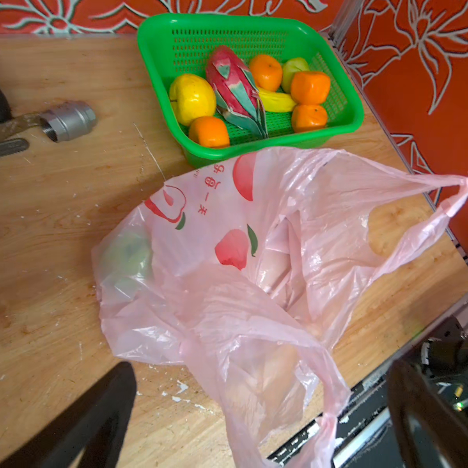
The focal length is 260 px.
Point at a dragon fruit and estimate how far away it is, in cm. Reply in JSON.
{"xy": [228, 73], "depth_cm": 44.5}
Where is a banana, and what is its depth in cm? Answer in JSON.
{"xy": [277, 101], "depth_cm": 53.8}
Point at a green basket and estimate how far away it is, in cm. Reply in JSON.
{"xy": [179, 39], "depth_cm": 46.1}
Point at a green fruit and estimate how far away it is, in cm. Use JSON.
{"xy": [296, 65], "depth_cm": 54.0}
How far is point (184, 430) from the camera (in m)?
0.323
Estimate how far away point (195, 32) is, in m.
0.464
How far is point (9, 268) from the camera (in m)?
0.326
